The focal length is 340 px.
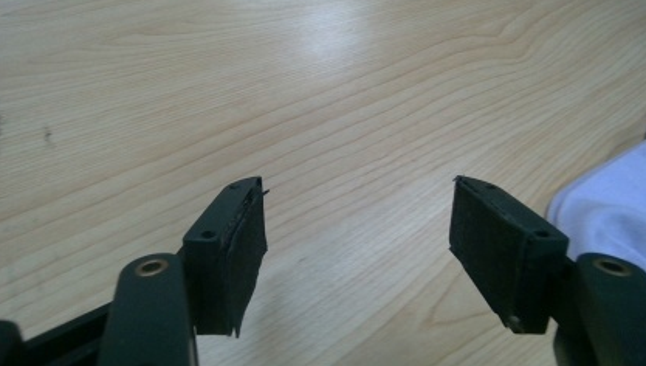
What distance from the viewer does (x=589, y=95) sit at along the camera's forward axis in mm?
211

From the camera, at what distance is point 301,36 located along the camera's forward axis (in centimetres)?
22.3

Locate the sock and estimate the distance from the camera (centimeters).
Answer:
[608, 205], 15.8 centimeters

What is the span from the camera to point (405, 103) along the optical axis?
0.196m

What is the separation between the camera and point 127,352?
48 mm

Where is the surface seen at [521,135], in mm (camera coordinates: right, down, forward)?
(112, -27, 189)

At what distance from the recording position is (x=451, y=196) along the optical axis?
6.45 inches

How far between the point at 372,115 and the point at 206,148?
0.091 metres

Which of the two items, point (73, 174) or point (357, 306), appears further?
point (73, 174)

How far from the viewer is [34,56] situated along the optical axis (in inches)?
7.67

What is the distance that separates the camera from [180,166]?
0.162 meters

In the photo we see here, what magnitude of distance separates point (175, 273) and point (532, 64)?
0.827 feet

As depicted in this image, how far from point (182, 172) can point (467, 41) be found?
0.206m

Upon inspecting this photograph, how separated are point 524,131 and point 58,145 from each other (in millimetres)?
248

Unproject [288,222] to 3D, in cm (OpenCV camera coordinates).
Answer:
(-1.5, 1.8, 15.1)

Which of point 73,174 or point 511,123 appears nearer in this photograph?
point 73,174

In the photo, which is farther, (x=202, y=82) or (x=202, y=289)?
(x=202, y=82)

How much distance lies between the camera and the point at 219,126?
17.7 cm
